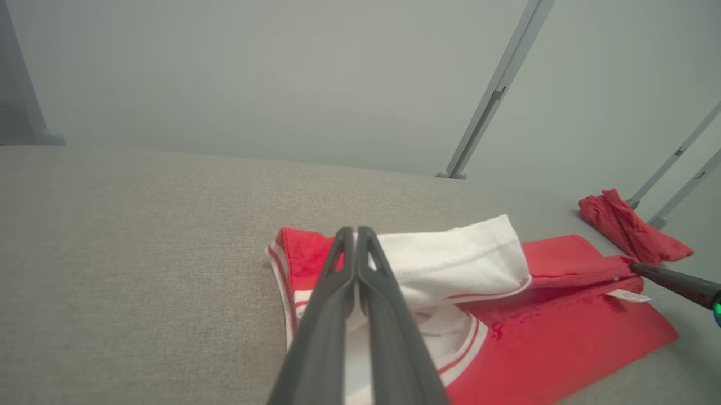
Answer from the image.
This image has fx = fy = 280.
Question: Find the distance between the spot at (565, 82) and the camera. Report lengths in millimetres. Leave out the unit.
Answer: 751

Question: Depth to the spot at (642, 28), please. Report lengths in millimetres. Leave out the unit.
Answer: 689

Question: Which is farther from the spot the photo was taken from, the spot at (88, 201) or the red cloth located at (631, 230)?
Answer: red cloth located at (631, 230)

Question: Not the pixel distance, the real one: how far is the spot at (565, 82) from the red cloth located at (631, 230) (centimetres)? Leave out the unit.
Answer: 52.8

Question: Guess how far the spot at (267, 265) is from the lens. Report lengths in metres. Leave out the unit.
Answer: 0.230

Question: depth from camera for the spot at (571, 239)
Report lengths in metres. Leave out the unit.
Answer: 0.383

